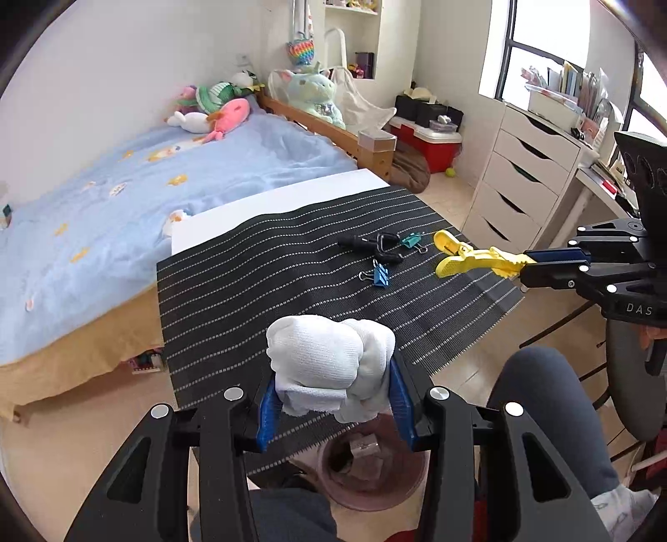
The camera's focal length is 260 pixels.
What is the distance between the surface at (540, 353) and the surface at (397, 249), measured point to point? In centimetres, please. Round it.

It comes to 25 centimetres.

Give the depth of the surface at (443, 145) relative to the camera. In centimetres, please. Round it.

Depth: 136 centimetres.

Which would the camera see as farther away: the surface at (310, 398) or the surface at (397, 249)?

Looks like the surface at (397, 249).

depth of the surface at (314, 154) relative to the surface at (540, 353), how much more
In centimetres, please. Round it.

Approximately 33 centimetres.

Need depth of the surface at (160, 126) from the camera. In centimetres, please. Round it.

About 96 centimetres from the camera.

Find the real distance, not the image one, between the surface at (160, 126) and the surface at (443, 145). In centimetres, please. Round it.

Straight line: 169 centimetres.

